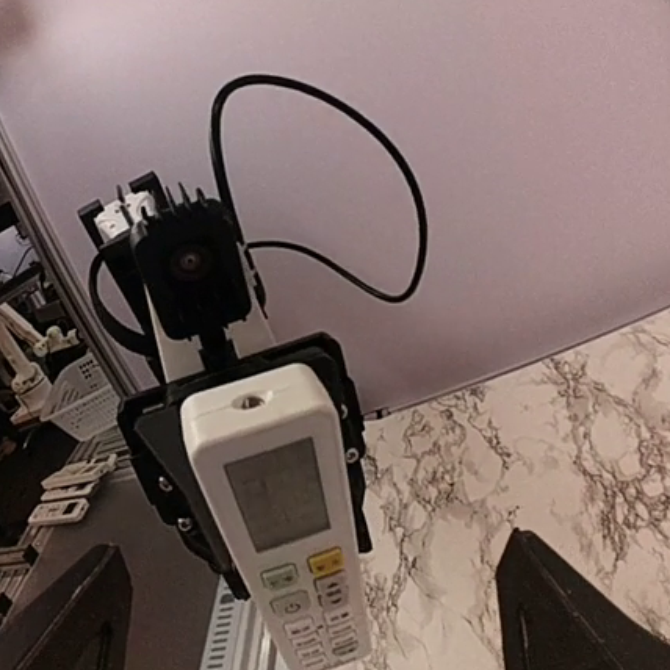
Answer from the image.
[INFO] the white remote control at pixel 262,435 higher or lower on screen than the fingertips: Higher.
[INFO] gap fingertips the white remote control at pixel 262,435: 33 mm.
